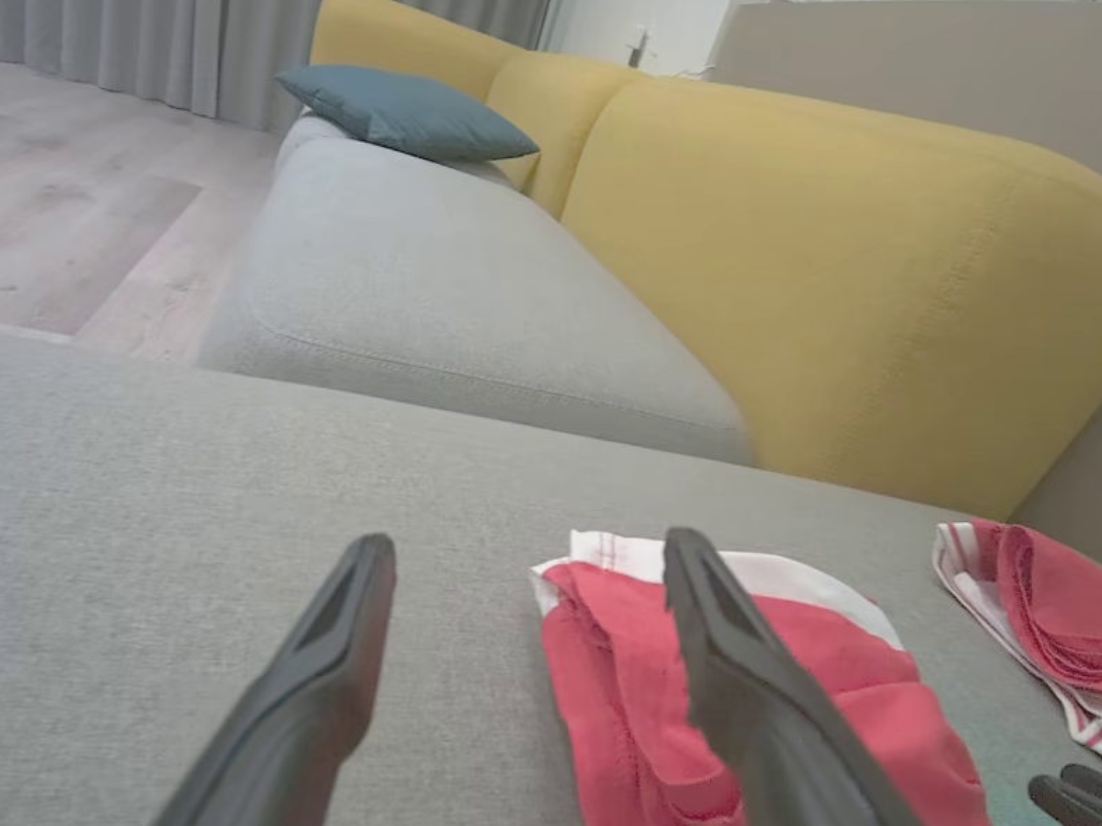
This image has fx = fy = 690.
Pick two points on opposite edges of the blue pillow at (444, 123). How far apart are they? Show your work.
Physical size ≈ 64.7 cm
Edges: (279, 75), (536, 151)
Size in the image = √((536 − 279)² + (151 − 75)²) = 268 px
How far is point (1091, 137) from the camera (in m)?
0.80
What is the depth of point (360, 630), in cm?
8.5
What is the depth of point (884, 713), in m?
0.23
